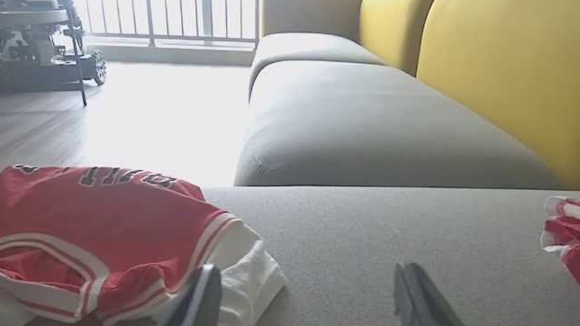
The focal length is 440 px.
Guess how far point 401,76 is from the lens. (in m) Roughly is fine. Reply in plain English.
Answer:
The camera is 1.51 meters from point 401,76.
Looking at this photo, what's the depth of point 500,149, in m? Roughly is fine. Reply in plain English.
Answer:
Depth: 0.79 meters.
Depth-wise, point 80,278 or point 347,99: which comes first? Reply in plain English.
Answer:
Going with point 80,278.
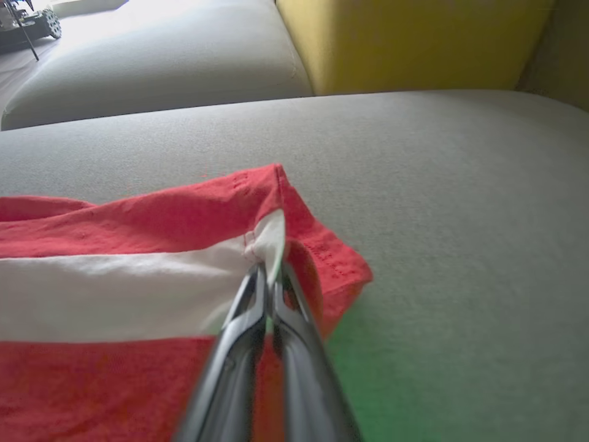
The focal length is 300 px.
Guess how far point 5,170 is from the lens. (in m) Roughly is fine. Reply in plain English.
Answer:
The camera is 0.25 meters from point 5,170.
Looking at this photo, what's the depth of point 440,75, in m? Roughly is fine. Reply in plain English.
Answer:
Depth: 0.48 meters.
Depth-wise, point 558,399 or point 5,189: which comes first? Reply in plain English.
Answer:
Going with point 558,399.
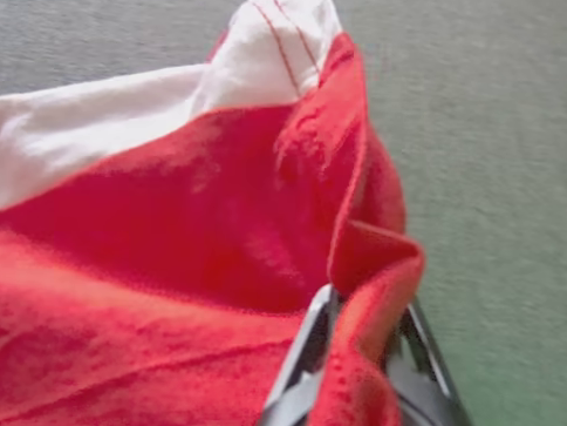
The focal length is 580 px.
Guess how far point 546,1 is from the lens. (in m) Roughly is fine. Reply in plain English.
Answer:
The camera is 0.23 meters from point 546,1.
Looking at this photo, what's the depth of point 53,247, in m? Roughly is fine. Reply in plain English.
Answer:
Depth: 0.16 meters.
